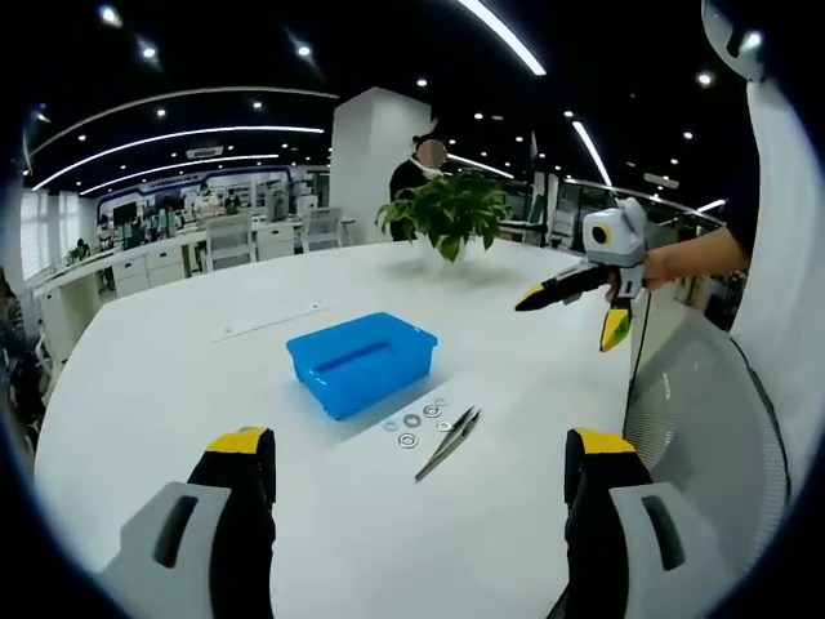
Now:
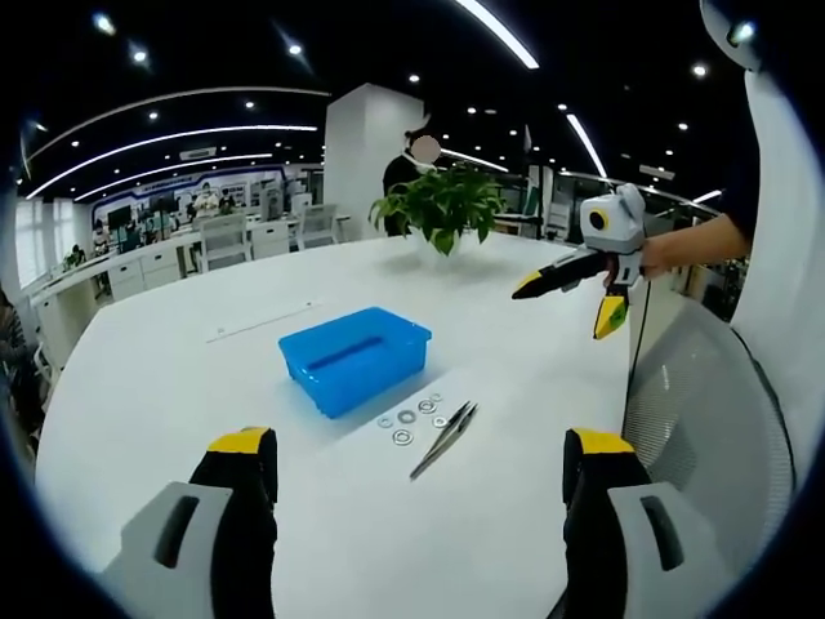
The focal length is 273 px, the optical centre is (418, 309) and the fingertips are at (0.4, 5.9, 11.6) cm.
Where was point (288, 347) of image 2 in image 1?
[295, 349]
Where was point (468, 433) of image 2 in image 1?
[472, 438]
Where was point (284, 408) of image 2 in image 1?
[290, 409]
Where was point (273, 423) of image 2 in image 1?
[273, 424]
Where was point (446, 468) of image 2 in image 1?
[449, 471]
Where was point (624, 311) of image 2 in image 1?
[628, 323]
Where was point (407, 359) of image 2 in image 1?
[413, 364]
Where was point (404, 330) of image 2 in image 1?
[410, 336]
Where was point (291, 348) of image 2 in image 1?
[299, 351]
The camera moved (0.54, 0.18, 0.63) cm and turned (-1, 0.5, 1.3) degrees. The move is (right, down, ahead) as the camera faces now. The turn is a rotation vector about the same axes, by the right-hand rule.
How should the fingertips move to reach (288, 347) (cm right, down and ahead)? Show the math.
Same point in image 1: (295, 349)
Lens distortion: small
With the camera's turn undone = (295, 349) rotated by (1, -0.5, -1.3) degrees = (293, 347)
Parallax in x = 293 - 288 = 5 px, too small to triangulate
Depth ~ 31.6 cm
Right of the camera ~ -16.5 cm
Down from the camera ~ 4.8 cm
Offset = (right, down, depth) - fingertips = (-16.5, 4.8, 31.6) - (0.4, 5.9, 11.6) = (-16.9, -1.1, 20.0) cm
Would the fingertips close on that exact spot? no
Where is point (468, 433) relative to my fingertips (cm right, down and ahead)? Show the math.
Same point in image 1: (472, 438)
Lens distortion: small
With the camera's turn undone = (472, 438) rotated by (1, -0.5, -1.3) degrees = (472, 431)
Parallax in x = 472 - 468 = 4 px, too small to triangulate
Depth ~ 25.4 cm
Right of the camera ~ 5.1 cm
Down from the camera ~ 12.6 cm
Offset = (right, down, depth) - fingertips = (5.1, 12.6, 25.4) - (0.4, 5.9, 11.6) = (4.7, 6.7, 13.8) cm
Would the fingertips close on that exact spot? no
